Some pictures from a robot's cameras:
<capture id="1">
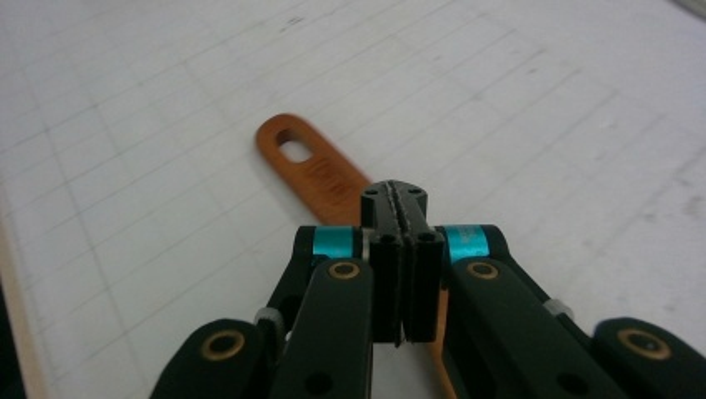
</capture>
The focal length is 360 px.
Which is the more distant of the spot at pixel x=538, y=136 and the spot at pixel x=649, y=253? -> spot at pixel x=538, y=136
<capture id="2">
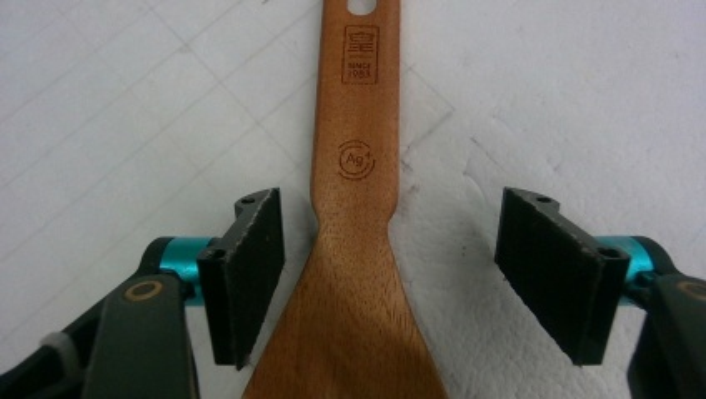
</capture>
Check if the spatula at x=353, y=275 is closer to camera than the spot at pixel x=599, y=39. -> Yes
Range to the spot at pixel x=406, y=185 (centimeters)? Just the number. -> 11.1
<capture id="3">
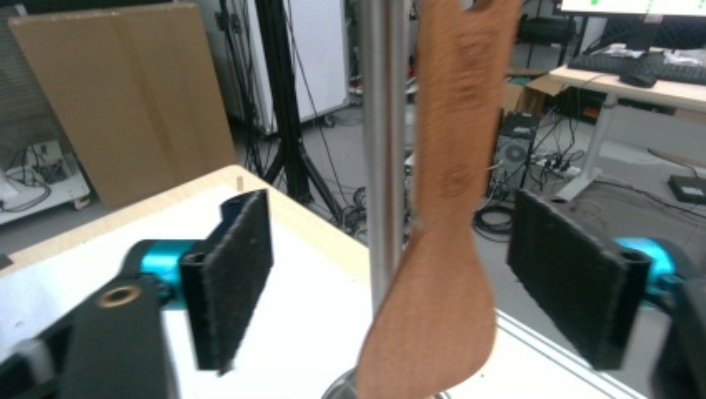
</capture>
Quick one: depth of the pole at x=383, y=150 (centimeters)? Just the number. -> 16.4
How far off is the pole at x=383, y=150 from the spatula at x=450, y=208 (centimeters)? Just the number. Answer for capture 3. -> 4.8
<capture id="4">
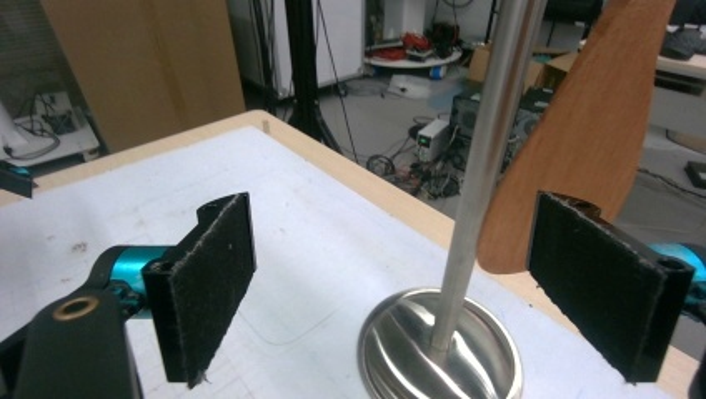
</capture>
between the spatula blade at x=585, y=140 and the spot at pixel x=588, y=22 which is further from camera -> spot at pixel x=588, y=22
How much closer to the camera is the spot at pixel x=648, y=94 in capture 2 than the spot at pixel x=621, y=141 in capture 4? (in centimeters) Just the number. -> 3.0
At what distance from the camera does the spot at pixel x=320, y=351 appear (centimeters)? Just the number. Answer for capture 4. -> 34.0
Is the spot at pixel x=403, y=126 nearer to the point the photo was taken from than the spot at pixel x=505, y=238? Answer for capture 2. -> No
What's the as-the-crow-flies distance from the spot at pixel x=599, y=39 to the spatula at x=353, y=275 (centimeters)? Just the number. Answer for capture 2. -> 11.3
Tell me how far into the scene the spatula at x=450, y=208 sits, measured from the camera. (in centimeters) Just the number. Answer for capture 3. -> 12.9
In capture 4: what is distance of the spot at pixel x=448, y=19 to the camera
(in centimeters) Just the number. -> 323.4
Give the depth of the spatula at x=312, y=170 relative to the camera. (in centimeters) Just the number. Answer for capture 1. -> 14.7
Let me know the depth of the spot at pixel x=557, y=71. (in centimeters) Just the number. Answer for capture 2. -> 11.7
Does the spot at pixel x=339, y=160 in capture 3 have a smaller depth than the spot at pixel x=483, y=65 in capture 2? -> No
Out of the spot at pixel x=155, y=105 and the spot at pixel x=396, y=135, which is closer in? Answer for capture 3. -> spot at pixel x=396, y=135
